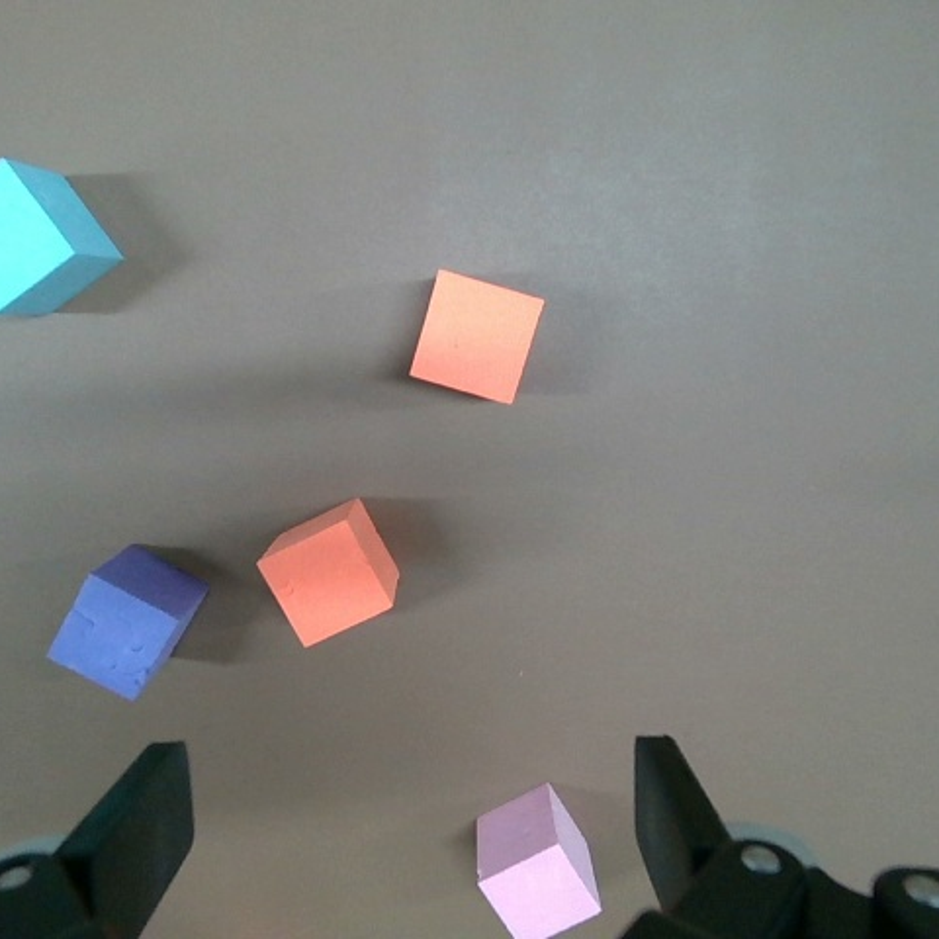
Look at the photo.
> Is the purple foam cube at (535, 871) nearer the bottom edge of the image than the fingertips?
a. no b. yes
b
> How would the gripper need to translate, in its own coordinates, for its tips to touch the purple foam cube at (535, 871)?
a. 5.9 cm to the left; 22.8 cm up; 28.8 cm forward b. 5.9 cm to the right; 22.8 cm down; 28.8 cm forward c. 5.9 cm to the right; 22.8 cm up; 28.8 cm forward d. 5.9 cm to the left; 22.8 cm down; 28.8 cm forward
b
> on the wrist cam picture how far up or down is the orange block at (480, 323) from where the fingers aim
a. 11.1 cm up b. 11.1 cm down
a
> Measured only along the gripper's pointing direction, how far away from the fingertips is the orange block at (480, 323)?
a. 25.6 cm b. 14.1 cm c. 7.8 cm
a
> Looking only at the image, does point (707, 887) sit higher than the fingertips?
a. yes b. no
b
